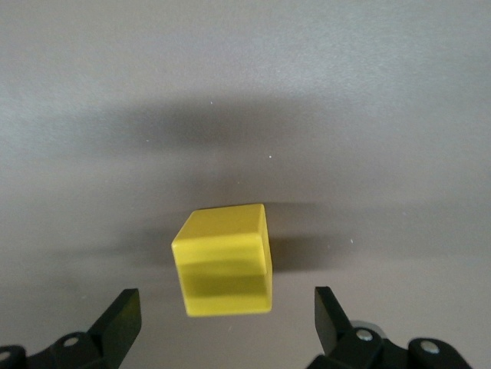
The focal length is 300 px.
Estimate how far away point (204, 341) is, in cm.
23.8
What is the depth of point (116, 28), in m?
0.178
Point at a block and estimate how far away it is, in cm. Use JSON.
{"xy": [225, 260], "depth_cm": 16.0}
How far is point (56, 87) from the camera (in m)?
0.191
